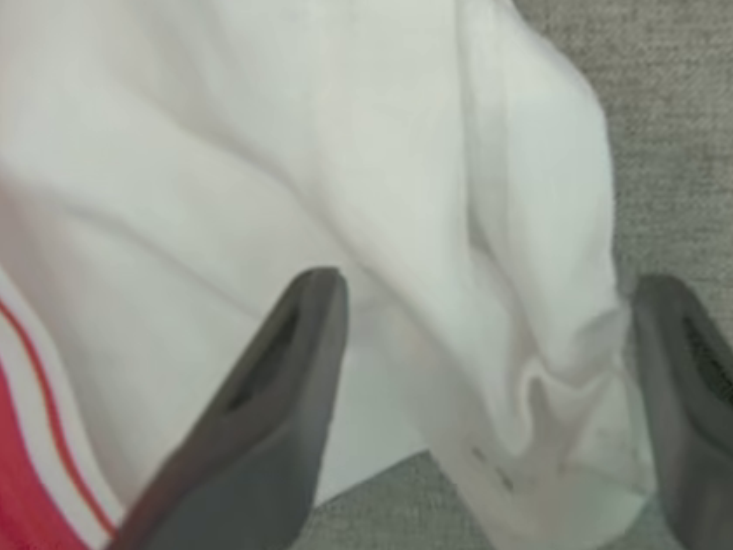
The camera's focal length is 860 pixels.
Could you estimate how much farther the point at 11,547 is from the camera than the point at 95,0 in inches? Around 1.4 inches deeper.
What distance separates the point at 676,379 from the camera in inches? It's roughly 3.5 inches from the lens.
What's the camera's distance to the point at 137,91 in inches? 5.0 inches.
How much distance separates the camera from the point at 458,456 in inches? Approximately 5.0 inches.
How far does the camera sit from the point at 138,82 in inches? Looks like 4.9 inches.
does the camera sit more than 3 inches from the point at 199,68 Yes.
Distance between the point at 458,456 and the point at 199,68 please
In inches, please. Straight line: 2.6 inches.
